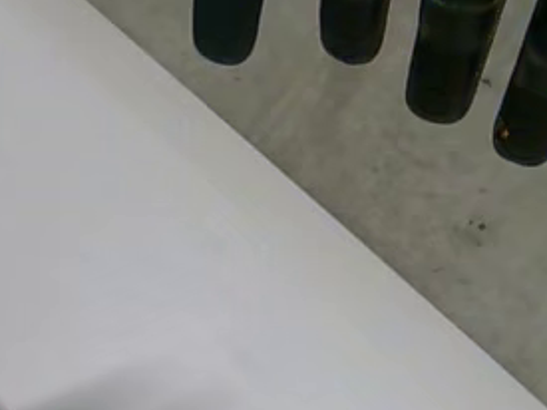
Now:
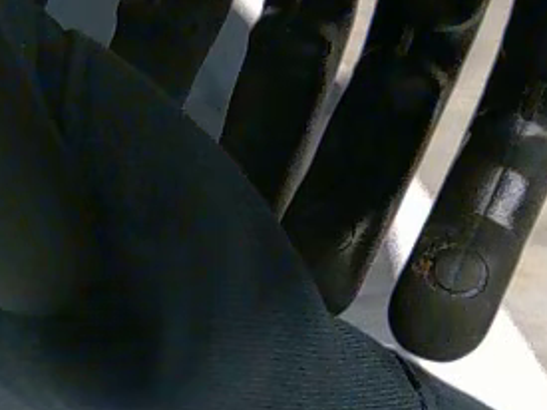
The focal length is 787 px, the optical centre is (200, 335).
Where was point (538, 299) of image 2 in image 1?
[488, 303]
